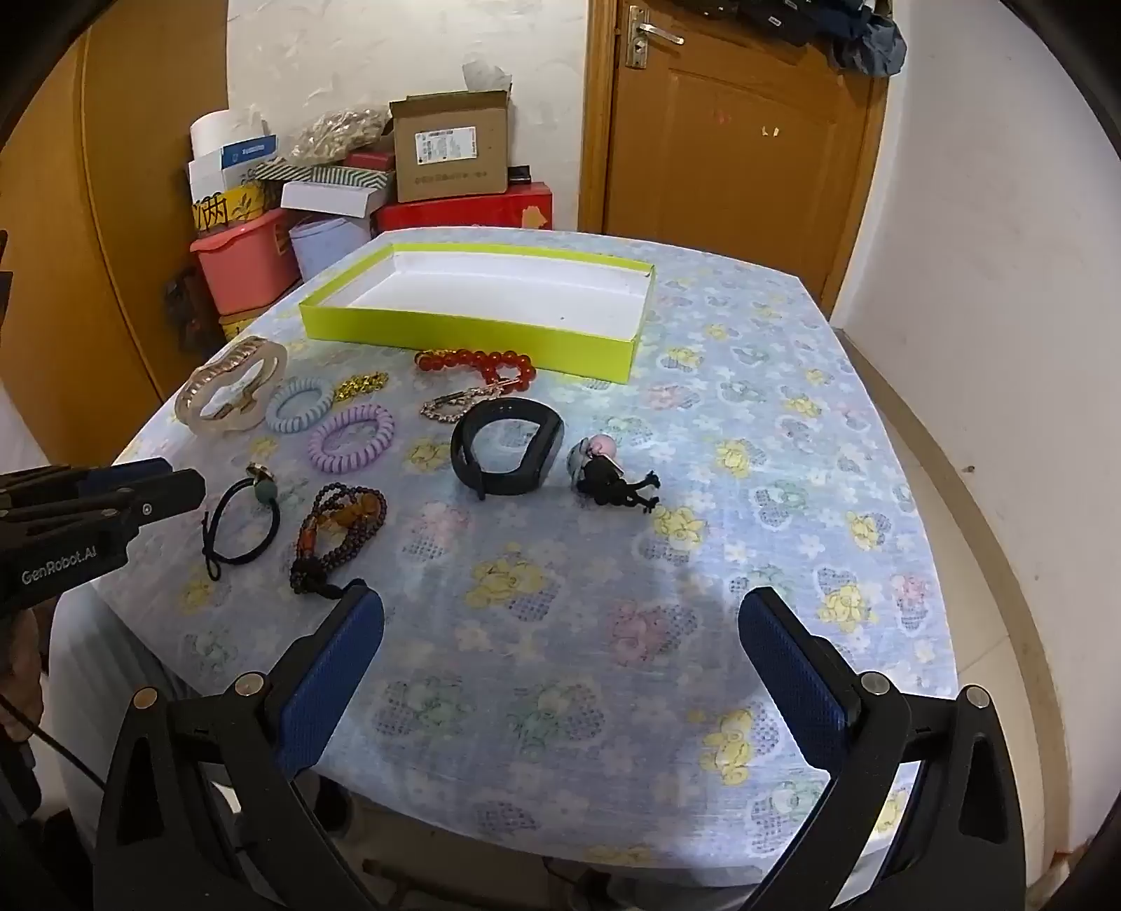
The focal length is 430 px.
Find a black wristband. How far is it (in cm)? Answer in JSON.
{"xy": [539, 457], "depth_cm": 21.1}
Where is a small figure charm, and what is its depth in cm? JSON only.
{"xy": [593, 469], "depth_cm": 20.5}
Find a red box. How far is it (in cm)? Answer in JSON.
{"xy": [527, 204], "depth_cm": 83.1}
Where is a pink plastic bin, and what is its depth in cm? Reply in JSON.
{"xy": [246, 263], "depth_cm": 68.1}
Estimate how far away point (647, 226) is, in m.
1.007
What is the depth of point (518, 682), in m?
0.150
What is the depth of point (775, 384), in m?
0.291
